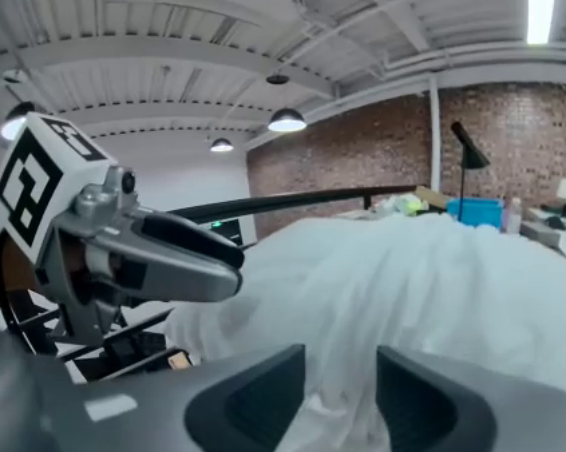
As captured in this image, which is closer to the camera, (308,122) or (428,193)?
(428,193)

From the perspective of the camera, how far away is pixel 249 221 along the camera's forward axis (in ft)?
22.752

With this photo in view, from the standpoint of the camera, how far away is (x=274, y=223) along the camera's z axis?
600.1 cm

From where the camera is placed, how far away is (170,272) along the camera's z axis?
4.72 inches

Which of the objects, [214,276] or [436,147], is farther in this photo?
[436,147]

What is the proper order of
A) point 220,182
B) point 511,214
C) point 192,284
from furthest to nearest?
point 220,182, point 511,214, point 192,284

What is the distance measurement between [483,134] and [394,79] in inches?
61.99

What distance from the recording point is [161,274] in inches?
4.61

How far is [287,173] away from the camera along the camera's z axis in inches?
200.98

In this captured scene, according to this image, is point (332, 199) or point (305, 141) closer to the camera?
point (332, 199)

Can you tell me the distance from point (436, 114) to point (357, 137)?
1.412 metres

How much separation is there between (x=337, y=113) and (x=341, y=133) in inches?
15.63

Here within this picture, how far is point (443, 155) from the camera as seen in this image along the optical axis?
2.127 metres

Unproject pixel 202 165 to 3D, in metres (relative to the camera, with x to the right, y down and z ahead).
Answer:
(-2.322, -1.736, 5.826)

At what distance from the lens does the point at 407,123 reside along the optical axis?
2.481 metres

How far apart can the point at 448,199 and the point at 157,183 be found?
608.5cm

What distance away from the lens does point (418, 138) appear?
7.835 ft

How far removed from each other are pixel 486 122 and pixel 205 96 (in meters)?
4.660

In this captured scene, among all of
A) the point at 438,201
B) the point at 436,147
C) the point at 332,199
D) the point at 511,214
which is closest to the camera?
the point at 511,214

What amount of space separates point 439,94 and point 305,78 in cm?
205.9

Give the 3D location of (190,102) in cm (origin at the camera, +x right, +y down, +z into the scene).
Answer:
(-195.5, -248.6, 384.6)

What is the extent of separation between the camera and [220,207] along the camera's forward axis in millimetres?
903

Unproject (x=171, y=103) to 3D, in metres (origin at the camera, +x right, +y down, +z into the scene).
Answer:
(-2.258, -2.379, 3.657)
